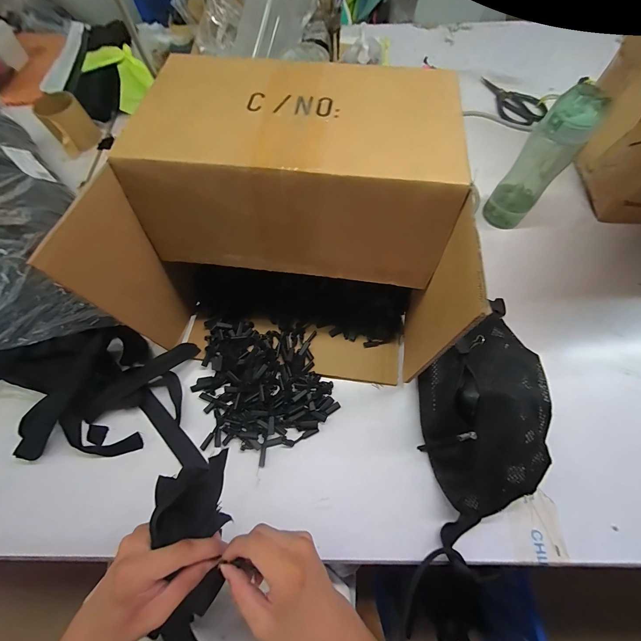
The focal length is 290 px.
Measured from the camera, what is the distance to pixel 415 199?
26.7 cm

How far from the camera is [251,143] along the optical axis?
272mm

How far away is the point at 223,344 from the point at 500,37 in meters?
1.086

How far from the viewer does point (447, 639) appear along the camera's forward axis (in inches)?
34.67

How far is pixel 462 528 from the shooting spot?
34.3 centimetres

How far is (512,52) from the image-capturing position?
2.461ft

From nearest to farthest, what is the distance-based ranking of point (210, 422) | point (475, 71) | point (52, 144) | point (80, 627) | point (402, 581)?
point (80, 627) < point (210, 422) < point (52, 144) < point (475, 71) < point (402, 581)

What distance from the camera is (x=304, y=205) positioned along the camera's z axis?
0.286 meters

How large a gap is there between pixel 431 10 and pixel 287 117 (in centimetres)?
212.4

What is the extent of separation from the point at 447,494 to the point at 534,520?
116mm

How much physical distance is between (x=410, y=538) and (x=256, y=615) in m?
0.202

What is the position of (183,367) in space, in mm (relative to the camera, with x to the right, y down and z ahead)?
(-212, 73, 443)

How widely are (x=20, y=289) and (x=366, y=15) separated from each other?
2025 mm

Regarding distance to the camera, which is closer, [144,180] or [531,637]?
[144,180]

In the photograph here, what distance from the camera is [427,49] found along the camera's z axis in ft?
2.537

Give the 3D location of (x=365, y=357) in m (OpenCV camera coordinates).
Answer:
(0.070, 0.057, 0.443)

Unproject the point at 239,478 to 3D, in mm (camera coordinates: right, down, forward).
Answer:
(-108, 210, 380)

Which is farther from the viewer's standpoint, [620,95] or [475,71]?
[475,71]

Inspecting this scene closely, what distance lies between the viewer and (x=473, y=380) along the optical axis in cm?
32.9

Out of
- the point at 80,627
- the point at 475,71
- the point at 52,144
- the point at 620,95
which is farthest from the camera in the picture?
the point at 475,71

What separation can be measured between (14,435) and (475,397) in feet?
1.935

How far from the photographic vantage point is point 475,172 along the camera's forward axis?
0.593m
